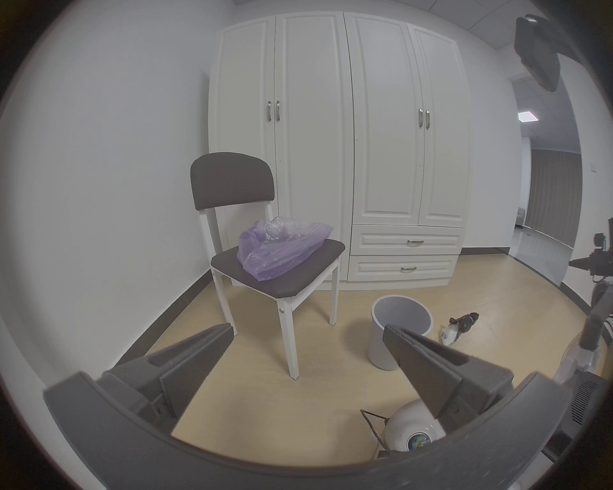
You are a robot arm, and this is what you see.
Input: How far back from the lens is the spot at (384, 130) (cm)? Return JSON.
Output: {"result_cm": 68.4}
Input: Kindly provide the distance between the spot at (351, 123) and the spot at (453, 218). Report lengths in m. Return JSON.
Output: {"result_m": 0.825}
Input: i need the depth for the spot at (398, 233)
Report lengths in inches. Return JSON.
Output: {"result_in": 34.3}
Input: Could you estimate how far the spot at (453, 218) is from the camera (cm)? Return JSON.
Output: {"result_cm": 80.2}
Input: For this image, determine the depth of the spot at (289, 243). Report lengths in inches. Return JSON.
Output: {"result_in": 18.4}
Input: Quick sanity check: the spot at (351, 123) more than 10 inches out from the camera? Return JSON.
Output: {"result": true}
